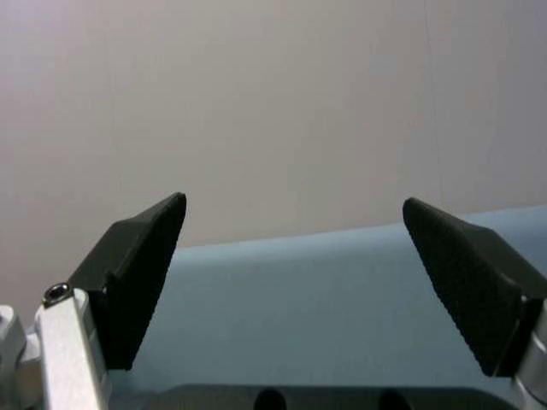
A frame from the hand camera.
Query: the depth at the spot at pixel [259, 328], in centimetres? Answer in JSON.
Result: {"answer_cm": 47.7}
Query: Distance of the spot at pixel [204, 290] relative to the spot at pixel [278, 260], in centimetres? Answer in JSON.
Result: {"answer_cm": 15.5}
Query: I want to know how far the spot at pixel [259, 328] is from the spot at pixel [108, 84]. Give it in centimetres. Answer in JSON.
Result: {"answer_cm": 58.2}
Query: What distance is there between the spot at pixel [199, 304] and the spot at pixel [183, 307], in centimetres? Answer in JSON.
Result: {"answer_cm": 5.1}
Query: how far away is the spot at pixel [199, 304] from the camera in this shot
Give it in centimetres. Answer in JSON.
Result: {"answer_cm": 52.7}
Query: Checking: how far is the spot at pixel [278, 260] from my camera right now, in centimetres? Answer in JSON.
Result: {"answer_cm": 47.3}
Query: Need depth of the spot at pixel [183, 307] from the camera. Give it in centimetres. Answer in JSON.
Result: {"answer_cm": 55.6}
